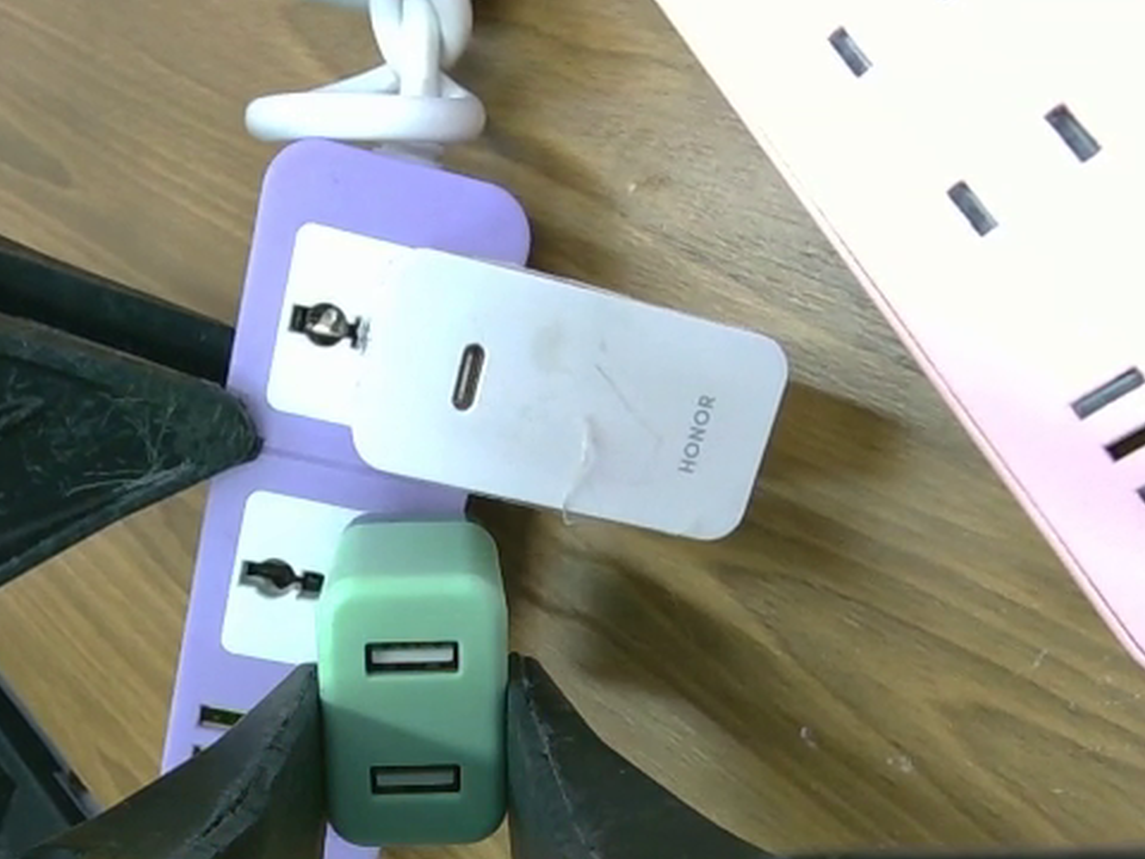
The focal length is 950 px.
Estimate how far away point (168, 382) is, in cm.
16.2
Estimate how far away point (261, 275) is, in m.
0.171
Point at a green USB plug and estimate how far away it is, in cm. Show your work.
Location: (413, 676)
Edges: (320, 682), (506, 682)
Size in pixels = 506 − 320 = 186 px
Real size ≈ 2.5 cm
Distance = focal length × real size / size in pixels = 950 × 2.5 / 186 = 12.8 cm
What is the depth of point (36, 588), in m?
0.334
